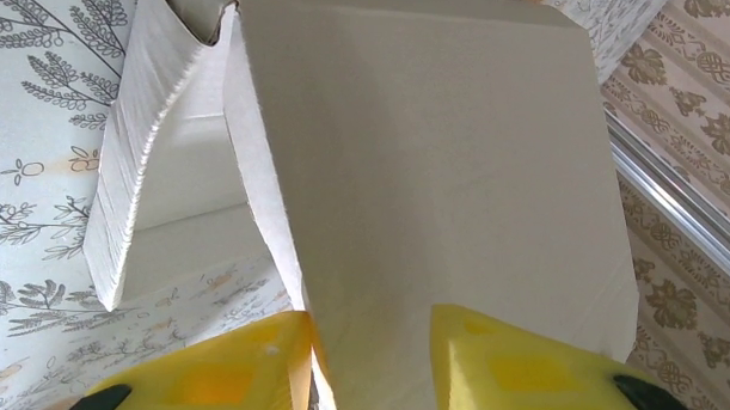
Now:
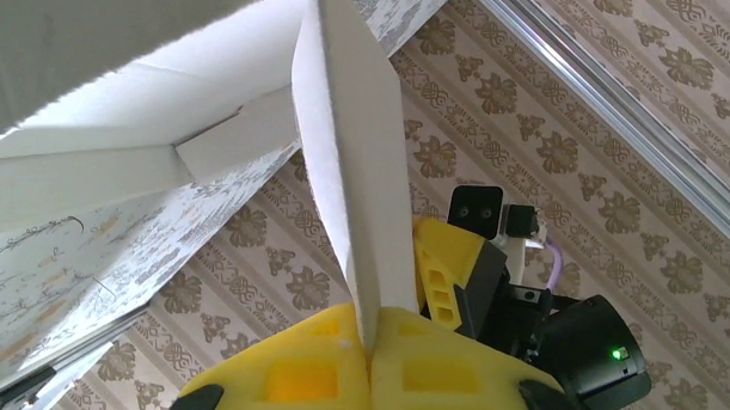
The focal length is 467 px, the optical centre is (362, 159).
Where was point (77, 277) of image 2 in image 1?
[174, 334]
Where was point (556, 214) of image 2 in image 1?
[672, 378]
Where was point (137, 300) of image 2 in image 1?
hidden
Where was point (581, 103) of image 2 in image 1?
[697, 252]
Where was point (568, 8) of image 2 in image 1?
[681, 150]
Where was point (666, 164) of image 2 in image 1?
out of view
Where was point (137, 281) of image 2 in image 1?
hidden
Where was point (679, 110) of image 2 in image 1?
out of view
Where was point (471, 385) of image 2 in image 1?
on the gripper
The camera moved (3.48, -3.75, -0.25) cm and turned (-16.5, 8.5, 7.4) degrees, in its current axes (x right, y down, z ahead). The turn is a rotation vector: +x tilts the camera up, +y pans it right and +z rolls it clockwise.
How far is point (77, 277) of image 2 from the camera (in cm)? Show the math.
Same point in image 1: (174, 334)
Lens distortion: small
Corrected for the turn = (174, 334) rotated by (16.5, -8.5, -7.4) degrees = (121, 225)
Parallax in y = 225 - 277 = -52 px
Pixels from centre = 225 - 159 = 66 px
Depth = (focal length · move down - pixels from centre · move ahead) / parallax = (467 · (-3.75) - 66 · (-0.25)) / (-52) = (-1751.25 - (-16.5)) / (-52) = -1734.75 / (-52) = 33.4 cm
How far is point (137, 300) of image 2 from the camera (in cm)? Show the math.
Same point in image 1: hidden, so can't triangulate
Estimated depth ≈ 58.6 cm
